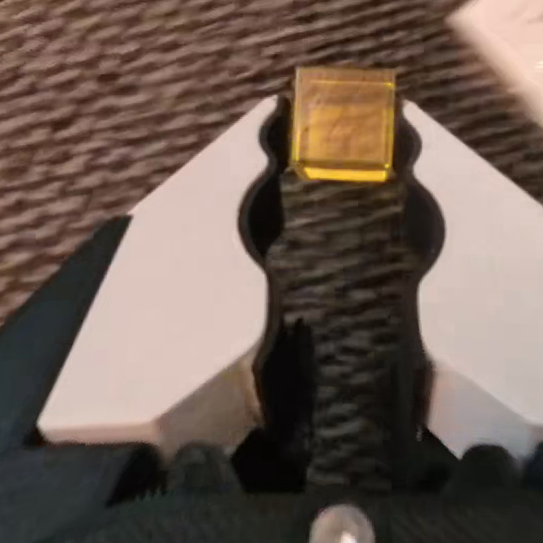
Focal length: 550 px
Query: Length of the straight line joining pixel (131, 127) and pixel (244, 299) (metres)? A rough figure will do. Leave out the unit.
Result: 0.12
Query: please estimate depth for pixel (244, 299)
(Unit: metres) A rough figure will do. Leave out the unit.
Result: 0.08
Query: Depth difference? pixel (131, 127) vs. pixel (191, 262). (Unit: metres) A rough figure will do. Leave out the unit.
Result: 0.10
Query: What's the depth to pixel (275, 476) (metres)? A rough figure will do. Leave out the unit.
Result: 0.18
